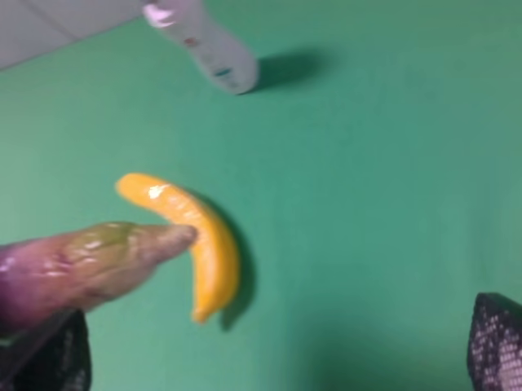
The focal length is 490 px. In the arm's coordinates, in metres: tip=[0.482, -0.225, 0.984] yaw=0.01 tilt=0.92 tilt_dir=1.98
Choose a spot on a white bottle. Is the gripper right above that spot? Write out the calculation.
White bottle: at (207, 46)
Where the gripper would land: (437, 388)
Offset right in the image: about -0.144 m
Offset up in the image: about 0.287 m
Image right, in the arm's axes = (cos(yaw), sin(yaw)) = (cos(0.01), sin(0.01)) = (1.000, 0.010)
Image up, in the arm's axes = (-sin(yaw), cos(yaw)) = (-0.010, 1.000)
Move = offset right * image right + offset up * image up = -0.144 * (1.000, 0.010) + 0.287 * (-0.010, 1.000) = (-0.147, 0.286) m
New position = tip + move = (0.482, -0.225) + (-0.147, 0.286) = (0.335, 0.061) m
Length of the move = sqrt((-0.147)^2 + 0.286^2) = 0.322 m
Lined up (within 0.02 m)? 0.322 >= 0.02, so no
